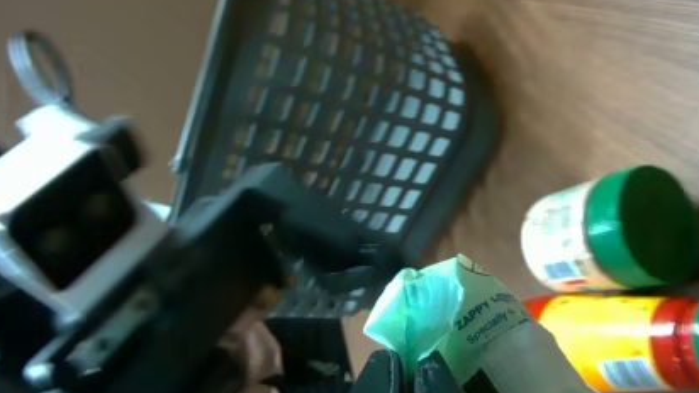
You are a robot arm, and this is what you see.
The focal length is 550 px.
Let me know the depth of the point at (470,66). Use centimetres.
The distance from the camera to the point at (470,66) is 59.0 cm.

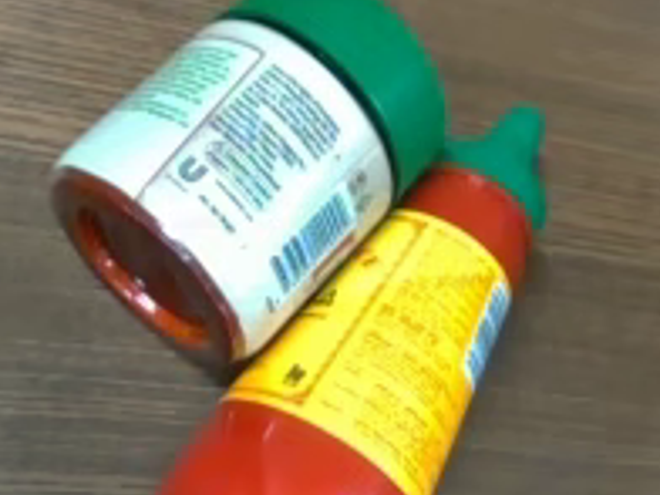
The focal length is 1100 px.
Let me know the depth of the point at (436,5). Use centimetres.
The distance from the camera to the point at (436,5) is 35.7 cm.

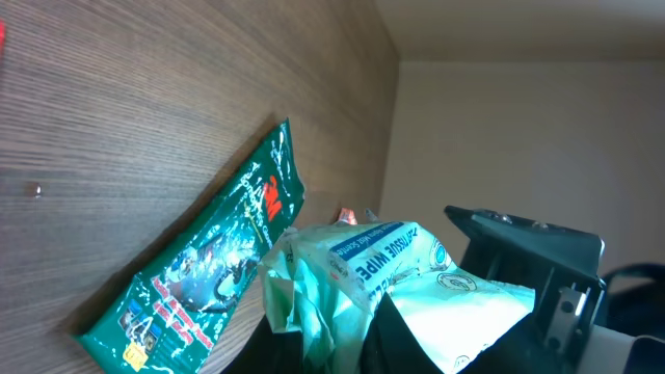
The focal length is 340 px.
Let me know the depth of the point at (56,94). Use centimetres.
The distance from the camera to the point at (56,94) is 19.3 cm.

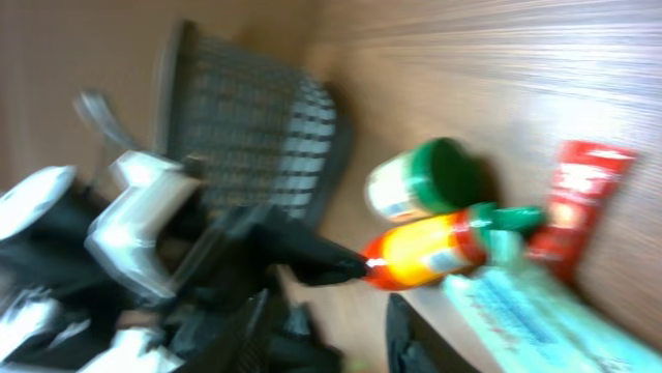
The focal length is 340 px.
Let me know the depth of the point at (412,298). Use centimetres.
The distance from the camera to the point at (412,298) is 36.8 cm.

